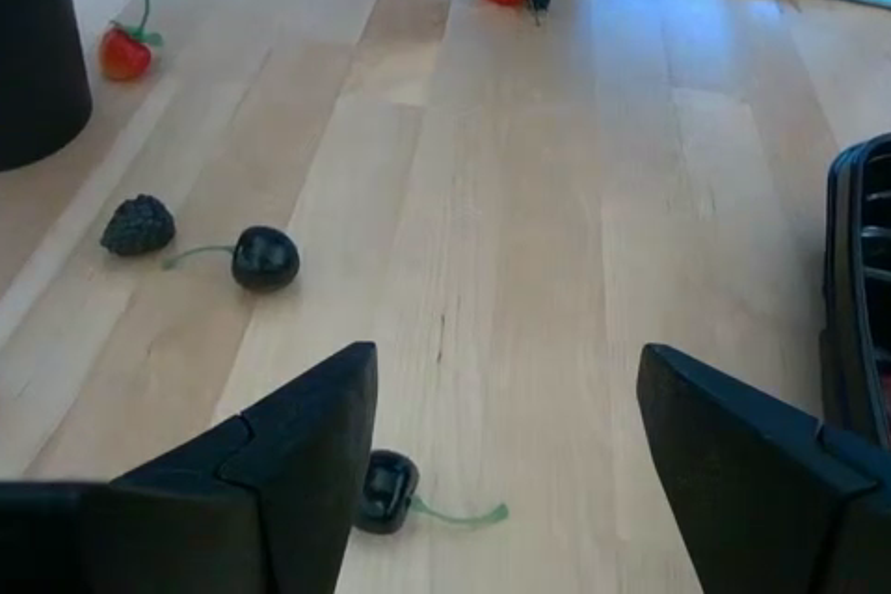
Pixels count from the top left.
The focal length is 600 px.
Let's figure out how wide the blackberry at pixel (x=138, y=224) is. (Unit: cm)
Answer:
About 2.7 cm.
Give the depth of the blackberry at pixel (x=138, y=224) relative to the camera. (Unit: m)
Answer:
Roughly 0.233 m from the viewpoint.
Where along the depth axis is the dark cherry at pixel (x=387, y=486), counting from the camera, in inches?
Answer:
Its depth is about 7.1 in.
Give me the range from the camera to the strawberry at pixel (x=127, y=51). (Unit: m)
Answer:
I'd estimate 0.302 m.
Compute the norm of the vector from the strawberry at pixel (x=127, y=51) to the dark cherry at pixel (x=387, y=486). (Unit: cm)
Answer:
I get 25.9 cm.
